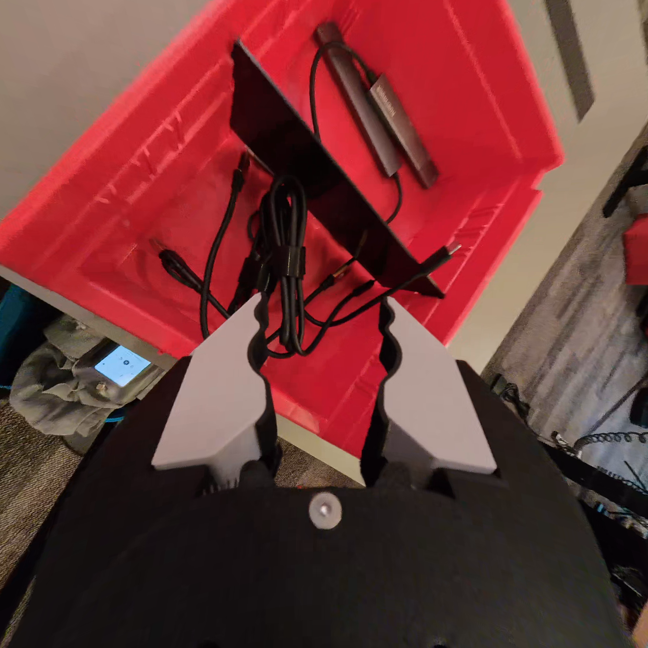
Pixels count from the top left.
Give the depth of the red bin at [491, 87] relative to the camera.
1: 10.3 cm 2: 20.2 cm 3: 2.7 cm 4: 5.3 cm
2
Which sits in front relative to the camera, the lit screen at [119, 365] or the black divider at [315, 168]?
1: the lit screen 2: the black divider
2
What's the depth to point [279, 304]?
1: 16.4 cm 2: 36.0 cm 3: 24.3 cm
3
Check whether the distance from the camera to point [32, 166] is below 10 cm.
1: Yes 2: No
2
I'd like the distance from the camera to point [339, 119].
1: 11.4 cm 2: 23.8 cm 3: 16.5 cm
2
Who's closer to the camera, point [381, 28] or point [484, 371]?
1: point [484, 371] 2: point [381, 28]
2
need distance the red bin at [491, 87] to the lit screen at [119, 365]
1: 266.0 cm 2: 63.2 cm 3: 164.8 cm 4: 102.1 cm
2
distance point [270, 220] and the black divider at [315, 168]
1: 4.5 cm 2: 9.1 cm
1
